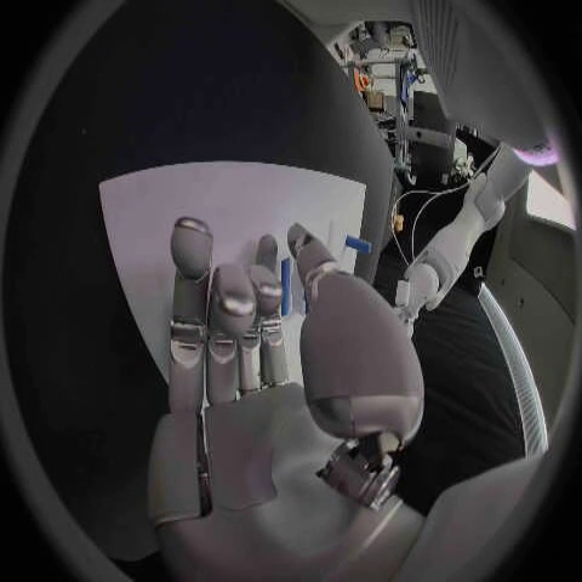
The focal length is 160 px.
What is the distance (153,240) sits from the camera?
0.244 ft

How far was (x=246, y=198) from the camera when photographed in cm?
11.6

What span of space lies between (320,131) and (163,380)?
25.5 cm

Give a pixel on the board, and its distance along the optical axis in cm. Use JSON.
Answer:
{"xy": [232, 206], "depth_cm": 10.9}

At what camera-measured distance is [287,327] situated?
0.696 ft

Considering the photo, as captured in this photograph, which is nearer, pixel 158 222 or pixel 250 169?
pixel 158 222

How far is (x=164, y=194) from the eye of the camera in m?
0.072

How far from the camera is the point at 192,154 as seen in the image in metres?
0.076

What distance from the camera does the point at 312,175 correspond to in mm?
165

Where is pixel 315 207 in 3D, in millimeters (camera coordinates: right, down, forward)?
(36, -80, 186)

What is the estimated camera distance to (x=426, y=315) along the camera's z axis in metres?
1.354

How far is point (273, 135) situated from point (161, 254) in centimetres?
11.4

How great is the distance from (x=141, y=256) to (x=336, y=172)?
0.236 meters

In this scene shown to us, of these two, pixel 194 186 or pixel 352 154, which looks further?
pixel 352 154

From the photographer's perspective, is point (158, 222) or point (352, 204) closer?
point (158, 222)

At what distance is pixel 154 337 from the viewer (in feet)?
0.289

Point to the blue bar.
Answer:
(286,285)

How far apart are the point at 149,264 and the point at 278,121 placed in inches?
5.24

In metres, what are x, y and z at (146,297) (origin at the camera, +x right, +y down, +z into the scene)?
(-0.087, 0.003, 0.079)
